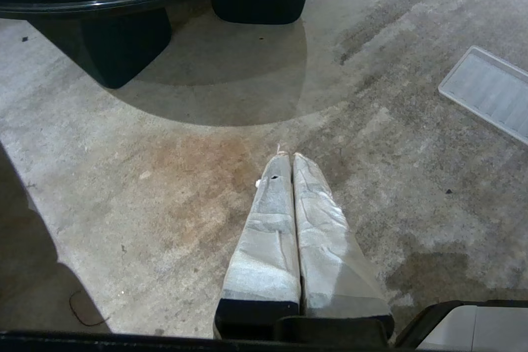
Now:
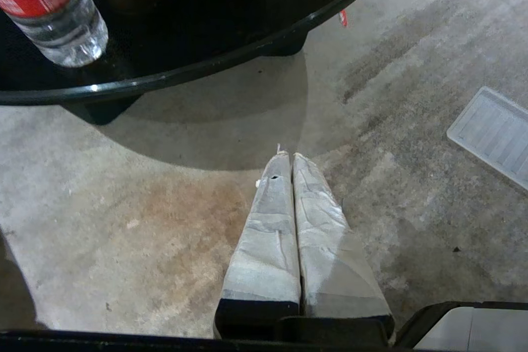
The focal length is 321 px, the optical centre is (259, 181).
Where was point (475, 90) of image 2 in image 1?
[465, 50]
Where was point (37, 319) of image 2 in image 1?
[58, 260]
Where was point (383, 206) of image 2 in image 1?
[379, 154]
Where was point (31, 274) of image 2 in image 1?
[52, 222]
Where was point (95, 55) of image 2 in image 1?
out of view
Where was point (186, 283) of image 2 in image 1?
[195, 226]
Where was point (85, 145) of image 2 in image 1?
[99, 107]
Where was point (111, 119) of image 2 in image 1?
[123, 84]
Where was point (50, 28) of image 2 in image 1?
out of view
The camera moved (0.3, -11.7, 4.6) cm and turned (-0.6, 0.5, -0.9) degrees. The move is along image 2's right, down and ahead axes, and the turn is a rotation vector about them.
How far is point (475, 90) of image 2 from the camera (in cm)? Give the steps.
Same point in image 1: (465, 50)
Lens distortion: small
With the camera's turn undone = (465, 50) rotated by (0.6, -0.5, 0.9) degrees = (464, 50)
Disparity in y = 50 - 90 = -40 px
Pixels from centre = 50 - 181 = -131 px
Depth = (focal length * move down - pixels from centre * move ahead) / disparity = (321 * (-11.7) - (-131) * 4.6) / (-40) = (-3755.7 - (-602.6)) / (-40) = -3153.1 / (-40) = 78.8 cm
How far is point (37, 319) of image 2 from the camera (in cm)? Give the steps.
Same point in image 1: (58, 260)
Lens distortion: small
With the camera's turn undone = (58, 260) rotated by (0.6, -0.5, 0.9) degrees = (53, 254)
Disparity in y = 254 - 319 = -65 px
Pixels from centre = 254 - 181 = 73 px
Depth = (focal length * move down - pixels from centre * move ahead) / disparity = (321 * (-11.7) - 73 * 4.6) / (-65) = (-3755.7 - 335.8) / (-65) = -4091.5 / (-65) = 62.9 cm
